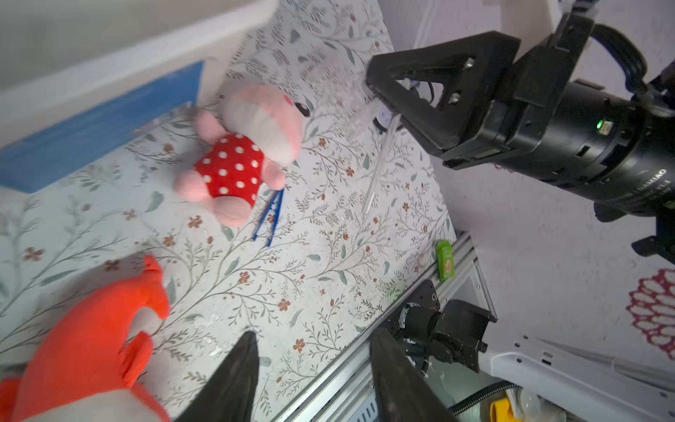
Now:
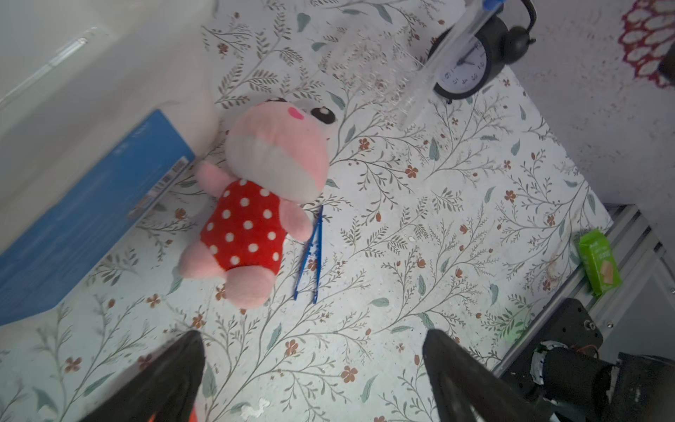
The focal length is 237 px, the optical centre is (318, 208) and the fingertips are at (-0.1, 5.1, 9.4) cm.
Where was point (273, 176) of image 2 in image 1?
[264, 137]
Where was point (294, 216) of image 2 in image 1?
[274, 170]
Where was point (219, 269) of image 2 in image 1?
[207, 195]
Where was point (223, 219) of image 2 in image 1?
[220, 158]
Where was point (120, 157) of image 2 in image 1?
[169, 84]
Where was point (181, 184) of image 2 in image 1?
[173, 125]
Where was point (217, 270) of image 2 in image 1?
[205, 195]
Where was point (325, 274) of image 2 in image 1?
[279, 228]
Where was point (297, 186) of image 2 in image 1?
[280, 151]
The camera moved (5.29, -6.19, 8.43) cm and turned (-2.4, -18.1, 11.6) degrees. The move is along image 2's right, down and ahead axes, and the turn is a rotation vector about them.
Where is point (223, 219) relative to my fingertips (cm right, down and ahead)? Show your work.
Match in image 1: (220, 158)
Lens distortion: small
Corrected for the turn = (220, 158) rotated by (2.4, 18.1, -11.6) degrees = (291, 164)
Shift in x = 291 - 223 = 68 px
Pixels from centre = 291 - 318 = -27 px
Depth = (focal length * move right - pixels from centre * move ahead) / shift = (237 * 5.29 - (-27) * 8.43) / 68 = (1253.73 - (-227.61)) / 68 = 1481.34 / 68 = 21.8 cm
Right of the camera ≈ -8.6 cm
Down from the camera ≈ 0.9 cm
Offset = (right, down, depth) - fingertips = (-8.6, 0.9, 21.8) - (-0.1, 5.1, 9.4) = (-8.5, -4.2, 12.4) cm
Between the fingers? no
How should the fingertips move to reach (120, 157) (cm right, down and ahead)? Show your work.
Match in image 1: (169, 84)
Lens distortion: small
Corrected for the turn = (169, 84) rotated by (2.4, 18.1, -11.6) degrees = (238, 112)
Shift in x = 238 - 120 = 118 px
Pixels from centre = 238 - 318 = -80 px
Depth = (focal length * move right - pixels from centre * move ahead) / shift = (237 * 5.29 - (-80) * 8.43) / 118 = (1253.73 - (-674.4)) / 118 = 1928.13 / 118 = 16.3 cm
Right of the camera ≈ -13.6 cm
Down from the camera ≈ -3.3 cm
Offset = (right, down, depth) - fingertips = (-13.6, -3.3, 16.3) - (-0.1, 5.1, 9.4) = (-13.5, -8.4, 6.9) cm
Between the fingers? no
